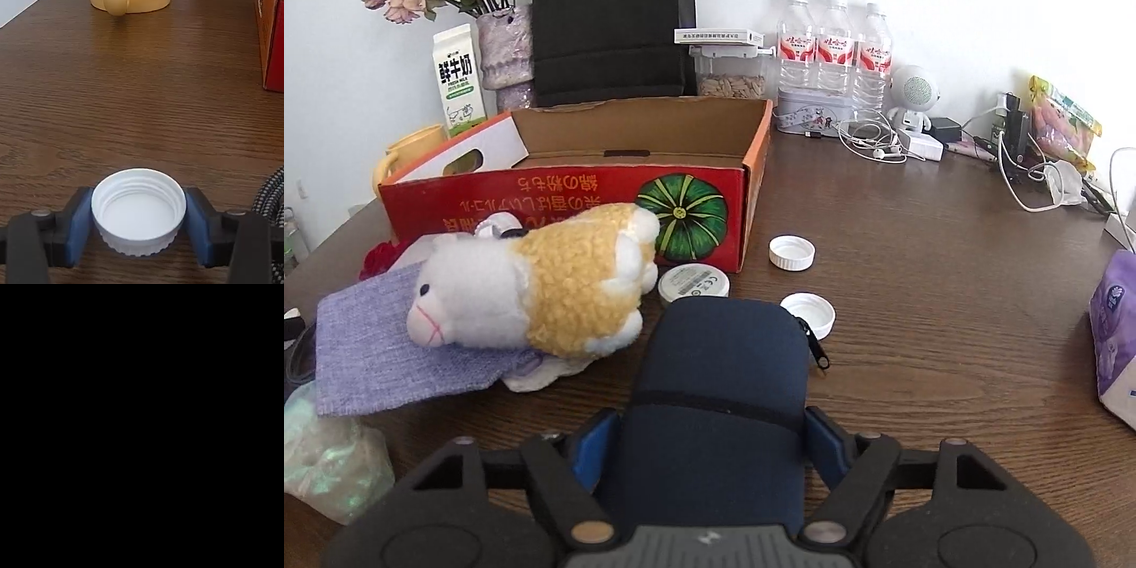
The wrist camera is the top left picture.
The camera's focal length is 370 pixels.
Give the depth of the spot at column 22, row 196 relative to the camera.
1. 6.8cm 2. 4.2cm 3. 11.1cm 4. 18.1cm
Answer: 4
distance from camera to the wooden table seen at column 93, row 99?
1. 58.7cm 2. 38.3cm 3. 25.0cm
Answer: 3
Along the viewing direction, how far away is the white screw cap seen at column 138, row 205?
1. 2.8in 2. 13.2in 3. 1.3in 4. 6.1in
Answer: 4
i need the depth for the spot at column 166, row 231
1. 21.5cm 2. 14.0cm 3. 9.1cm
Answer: 2
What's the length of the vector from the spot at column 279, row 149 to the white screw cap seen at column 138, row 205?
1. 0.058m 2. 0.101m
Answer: 2
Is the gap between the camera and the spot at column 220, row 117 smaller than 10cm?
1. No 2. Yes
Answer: 1
